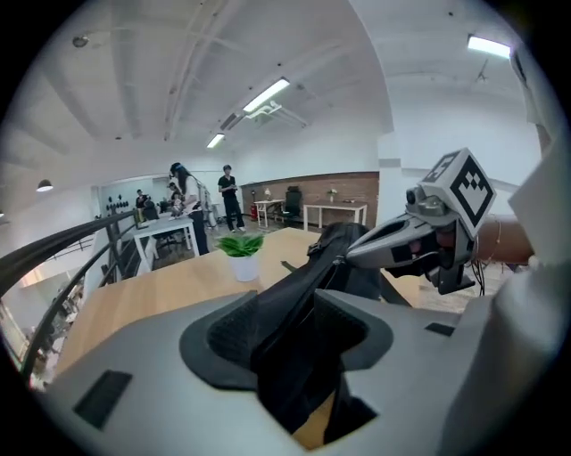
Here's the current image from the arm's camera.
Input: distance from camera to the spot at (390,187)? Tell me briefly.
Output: Around 2.08 m.
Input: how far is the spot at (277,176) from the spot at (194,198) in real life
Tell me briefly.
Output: Looks like 2.81 m.
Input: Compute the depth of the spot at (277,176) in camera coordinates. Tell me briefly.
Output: Its depth is about 4.04 m.
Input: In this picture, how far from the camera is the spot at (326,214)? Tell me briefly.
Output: I'd say 3.32 m.
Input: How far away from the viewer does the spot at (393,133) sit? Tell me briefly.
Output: Roughly 1.73 m.
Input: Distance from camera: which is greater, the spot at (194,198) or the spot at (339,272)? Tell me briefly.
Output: My answer is the spot at (194,198).
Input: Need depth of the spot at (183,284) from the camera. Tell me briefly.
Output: Roughly 0.37 m from the viewpoint.
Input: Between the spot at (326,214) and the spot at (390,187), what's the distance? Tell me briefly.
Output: ~1.59 m
